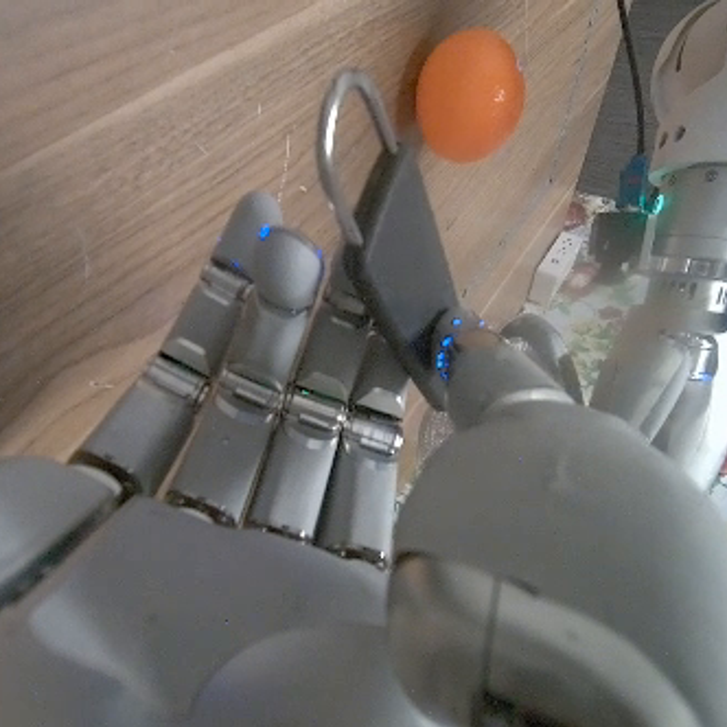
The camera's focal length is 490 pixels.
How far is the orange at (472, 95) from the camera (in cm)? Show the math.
Physical size ≈ 6.9 cm
Opposite edges: (414, 95), (524, 95)
Size in pixels = 524 - 414 = 110 px
Depth = focal length × physical size / size in pixels = 490 × 6.9 / 110 = 30.7 cm
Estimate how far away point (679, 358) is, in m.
0.276
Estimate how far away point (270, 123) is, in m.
0.247
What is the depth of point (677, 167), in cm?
27.8
